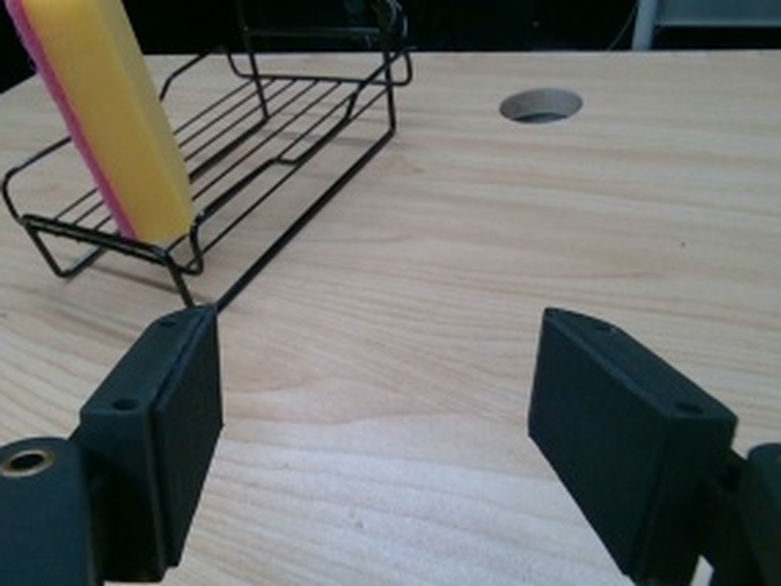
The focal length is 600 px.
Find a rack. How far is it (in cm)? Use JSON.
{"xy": [268, 125], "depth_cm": 43.3}
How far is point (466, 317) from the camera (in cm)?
25.0
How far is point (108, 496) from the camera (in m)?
0.072
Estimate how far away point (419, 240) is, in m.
0.296
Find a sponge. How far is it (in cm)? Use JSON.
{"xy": [75, 34], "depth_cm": 21.1}
